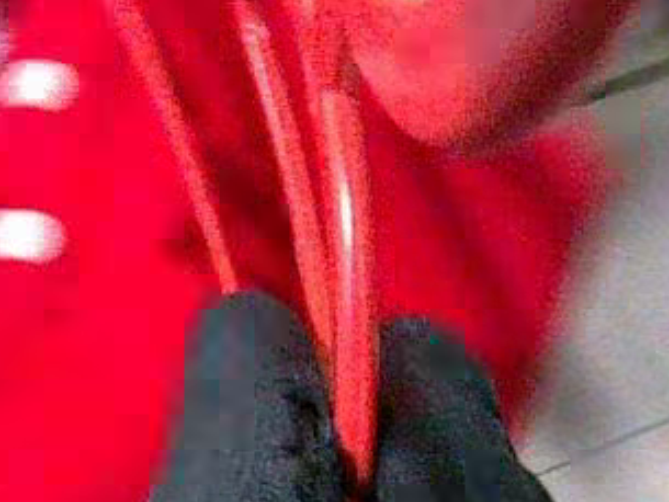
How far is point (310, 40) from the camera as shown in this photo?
8.1cm

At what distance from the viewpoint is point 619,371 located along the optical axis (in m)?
0.89

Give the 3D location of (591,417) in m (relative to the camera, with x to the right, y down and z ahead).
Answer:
(0.246, 0.163, 0.885)

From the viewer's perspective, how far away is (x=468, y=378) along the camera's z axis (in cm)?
7.8

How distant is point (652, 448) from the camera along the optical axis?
0.85 meters

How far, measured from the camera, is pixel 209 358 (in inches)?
2.97

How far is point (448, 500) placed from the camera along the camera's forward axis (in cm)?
6.4

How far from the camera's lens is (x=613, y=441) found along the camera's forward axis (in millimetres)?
865

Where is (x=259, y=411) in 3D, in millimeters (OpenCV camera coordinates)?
(-6, 12, 68)

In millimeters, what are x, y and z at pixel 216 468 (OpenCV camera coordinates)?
(-9, 16, 64)

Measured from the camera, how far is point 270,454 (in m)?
0.06

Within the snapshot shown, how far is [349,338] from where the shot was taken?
7.2cm
